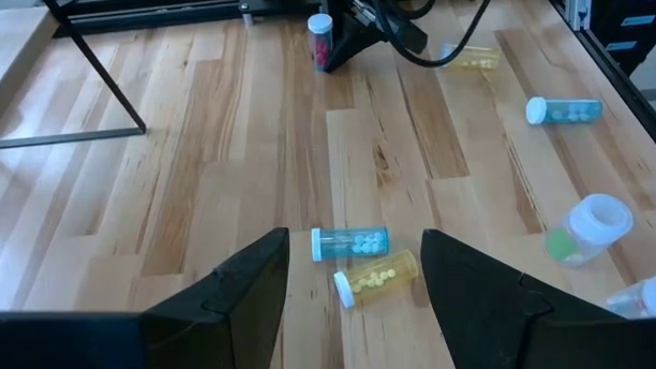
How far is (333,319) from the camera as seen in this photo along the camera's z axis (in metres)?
0.26

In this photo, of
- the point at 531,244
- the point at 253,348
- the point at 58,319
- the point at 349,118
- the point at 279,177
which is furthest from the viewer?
the point at 349,118

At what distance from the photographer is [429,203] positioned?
1.020 feet

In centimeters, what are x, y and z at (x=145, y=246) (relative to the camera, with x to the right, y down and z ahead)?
(-16.3, 5.5, 31.0)

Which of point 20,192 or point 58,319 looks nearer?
point 58,319

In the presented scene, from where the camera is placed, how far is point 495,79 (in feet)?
1.27

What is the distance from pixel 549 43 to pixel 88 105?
564mm

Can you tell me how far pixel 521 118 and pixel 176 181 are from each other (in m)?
0.36

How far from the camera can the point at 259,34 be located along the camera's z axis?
47.1 centimetres

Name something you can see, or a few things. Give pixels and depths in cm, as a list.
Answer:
- tabletop [199, 150]: 36.7 cm

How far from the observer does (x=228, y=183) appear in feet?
1.12

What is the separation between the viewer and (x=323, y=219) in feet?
1.02

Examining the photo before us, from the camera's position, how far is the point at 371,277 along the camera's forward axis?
0.899 ft

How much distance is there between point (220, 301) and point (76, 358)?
0.03 metres

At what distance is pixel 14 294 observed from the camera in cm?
29.5

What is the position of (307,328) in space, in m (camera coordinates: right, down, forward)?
(-0.016, 0.109, 0.261)

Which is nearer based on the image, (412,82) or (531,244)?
(531,244)
